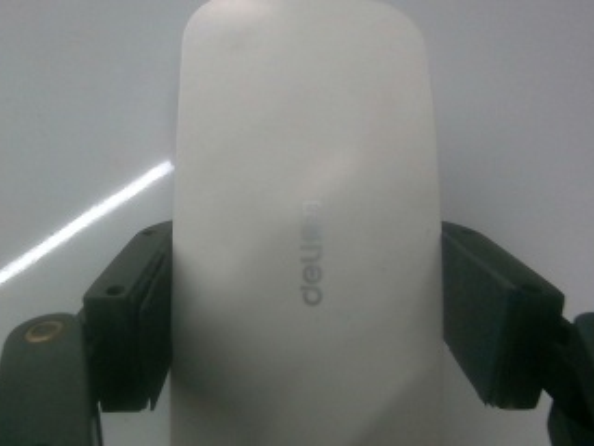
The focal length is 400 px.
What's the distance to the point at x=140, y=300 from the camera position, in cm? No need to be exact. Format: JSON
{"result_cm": 7}

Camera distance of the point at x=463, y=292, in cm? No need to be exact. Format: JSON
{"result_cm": 9}

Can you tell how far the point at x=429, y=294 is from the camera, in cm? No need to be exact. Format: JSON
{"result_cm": 9}

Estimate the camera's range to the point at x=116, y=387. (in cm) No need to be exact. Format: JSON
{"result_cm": 7}

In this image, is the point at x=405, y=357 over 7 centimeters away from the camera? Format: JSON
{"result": true}

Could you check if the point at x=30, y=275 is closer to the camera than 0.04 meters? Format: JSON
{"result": false}

